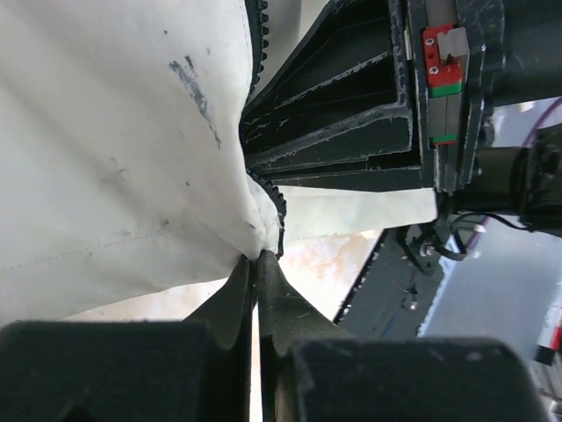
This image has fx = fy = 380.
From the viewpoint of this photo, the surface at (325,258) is 28.2 centimeters away.
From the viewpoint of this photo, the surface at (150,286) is 18.0 centimeters away.
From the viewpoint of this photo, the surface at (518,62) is 12.1 centimeters away.
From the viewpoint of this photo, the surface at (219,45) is 11.2 centimeters away.
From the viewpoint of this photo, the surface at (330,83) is 13.4 centimeters away.
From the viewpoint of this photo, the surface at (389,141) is 12.2 centimeters away.
